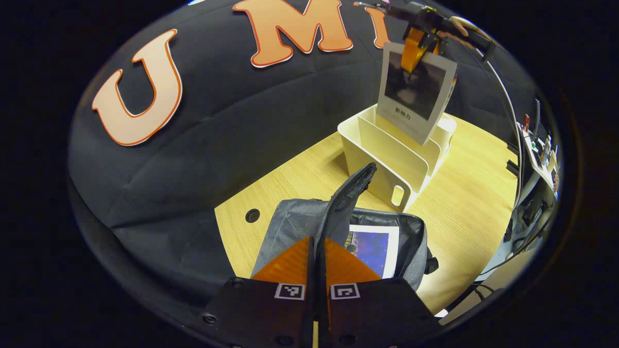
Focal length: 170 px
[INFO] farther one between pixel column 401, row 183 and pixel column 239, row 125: pixel column 239, row 125
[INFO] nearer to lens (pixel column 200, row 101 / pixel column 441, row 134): pixel column 200, row 101
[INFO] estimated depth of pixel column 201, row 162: 16.9 in
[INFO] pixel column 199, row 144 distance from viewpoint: 15.4 in
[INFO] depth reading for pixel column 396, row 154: 15.1 in
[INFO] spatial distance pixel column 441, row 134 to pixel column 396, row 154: 8.1 in
